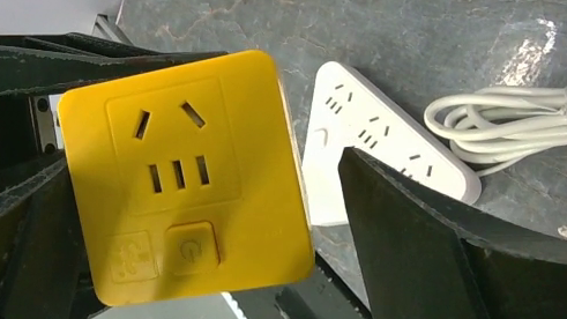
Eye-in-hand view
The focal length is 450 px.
(1) To crop away whatever lies beyond the white power strip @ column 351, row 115, on the side opposite the yellow plug cube @ column 183, row 153, which edge of the image would you trim, right or left?
Solution: Right
(2) From the camera's view, if the gripper moved a little rightward, would the space between it and the white power strip get larger or smaller?
Solution: Smaller
(3) Suppose the white power strip were placed in the yellow plug cube @ column 183, row 153's spot. Would it appear larger in the camera image than it does now?
Solution: Yes
